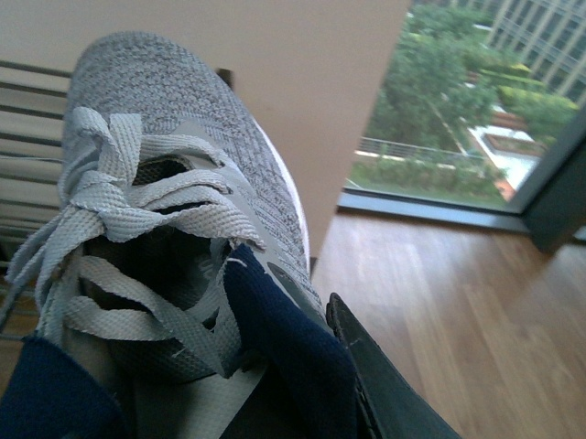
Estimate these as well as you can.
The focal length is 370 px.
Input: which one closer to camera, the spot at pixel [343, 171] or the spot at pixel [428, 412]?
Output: spot at pixel [428, 412]
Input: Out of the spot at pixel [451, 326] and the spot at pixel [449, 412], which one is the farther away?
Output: spot at pixel [451, 326]
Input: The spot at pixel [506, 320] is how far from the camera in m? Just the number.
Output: 0.923
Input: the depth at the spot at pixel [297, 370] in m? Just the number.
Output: 0.066
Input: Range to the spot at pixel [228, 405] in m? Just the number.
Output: 0.084
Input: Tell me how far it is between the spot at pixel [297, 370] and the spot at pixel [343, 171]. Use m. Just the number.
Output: 0.626
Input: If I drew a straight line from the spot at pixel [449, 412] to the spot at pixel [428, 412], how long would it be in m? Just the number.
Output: 0.796
